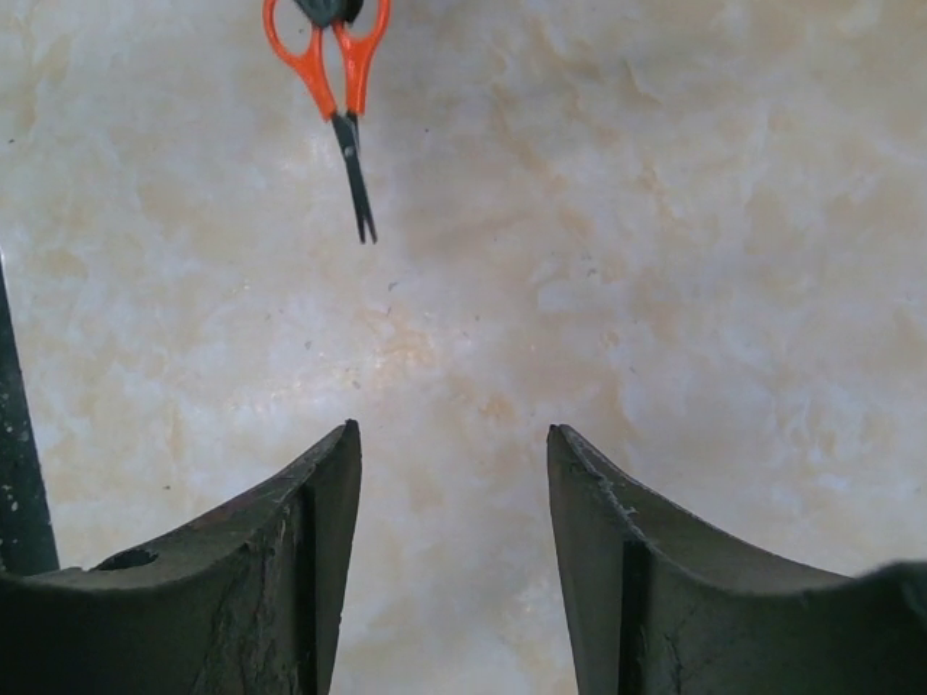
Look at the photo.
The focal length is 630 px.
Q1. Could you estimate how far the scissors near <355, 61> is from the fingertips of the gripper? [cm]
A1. Roughly 13.5cm.

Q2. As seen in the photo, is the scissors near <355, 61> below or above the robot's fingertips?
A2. Above.

